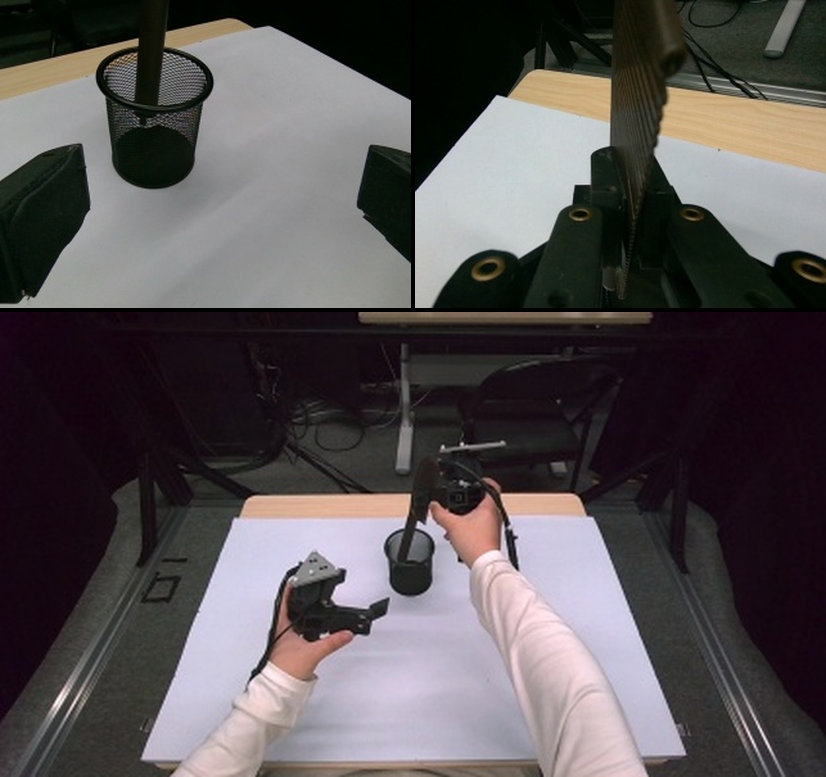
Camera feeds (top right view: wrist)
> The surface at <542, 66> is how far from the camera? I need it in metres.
1.415 metres.
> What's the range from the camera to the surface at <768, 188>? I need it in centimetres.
28.3 centimetres.
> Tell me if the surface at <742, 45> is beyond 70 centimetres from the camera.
Yes.
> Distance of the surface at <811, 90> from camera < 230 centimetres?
Yes.
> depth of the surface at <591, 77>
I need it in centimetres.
48.8 centimetres.
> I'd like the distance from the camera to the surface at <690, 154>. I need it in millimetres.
327 millimetres.
